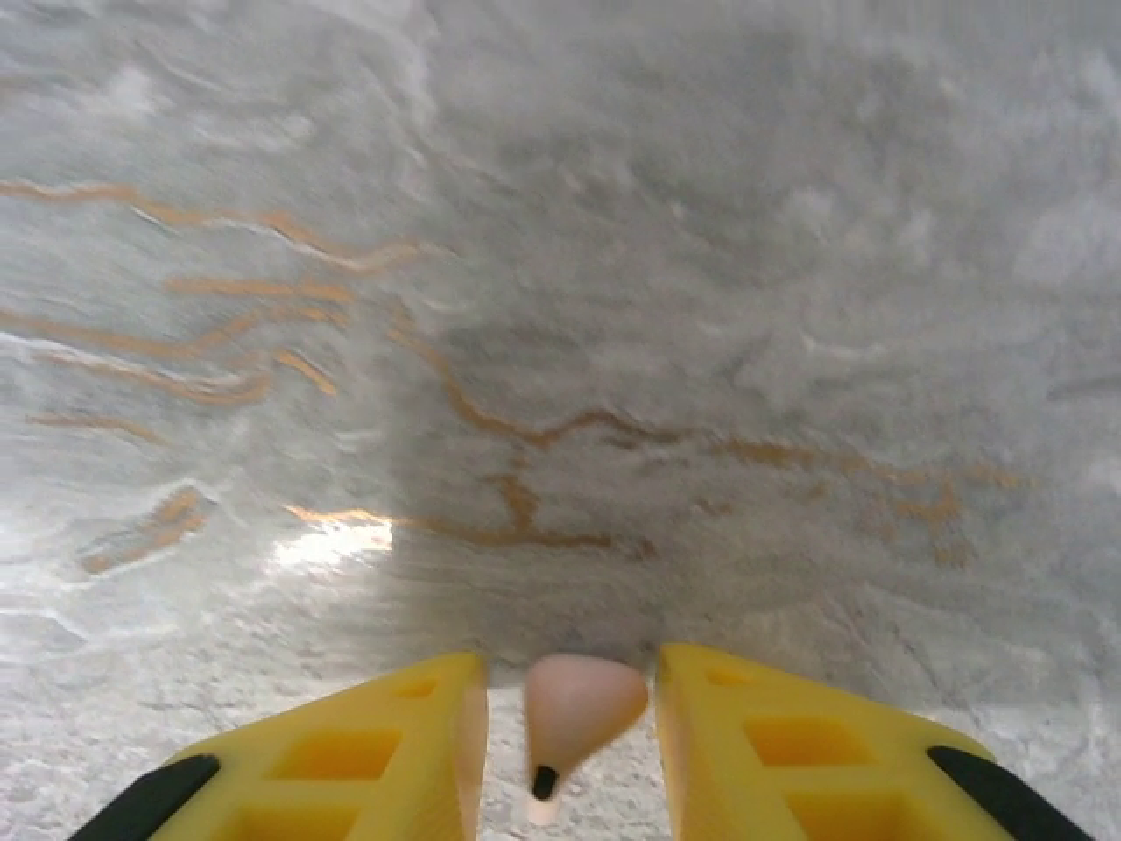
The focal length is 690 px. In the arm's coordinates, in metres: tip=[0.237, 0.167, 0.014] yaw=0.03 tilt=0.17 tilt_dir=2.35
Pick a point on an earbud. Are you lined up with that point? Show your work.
Earbud: at (580, 698)
Where the gripper would land: (570, 680)
Error right in the image ~ 0.002 m
Error up in the image ~ 0.001 m
Image right, in the arm's axes = (cos(yaw), sin(yaw)) = (cos(0.03), sin(0.03)) = (1.000, 0.030)
Image up, in the arm's axes = (-sin(yaw), cos(yaw)) = (-0.030, 1.000)
Move = error right * image right + error up * image up = 0.002 * (1.000, 0.030) + 0.001 * (-0.030, 1.000) = (0.002, 0.001) m
Goal = tip + move = (0.237, 0.167) + (0.002, 0.001) = (0.239, 0.168) m
Distance to move = sqrt(0.002**2 + 0.001**2) = 0.002 m
Lined up (within 0.02 m)? 0.002 < 0.02, so yes
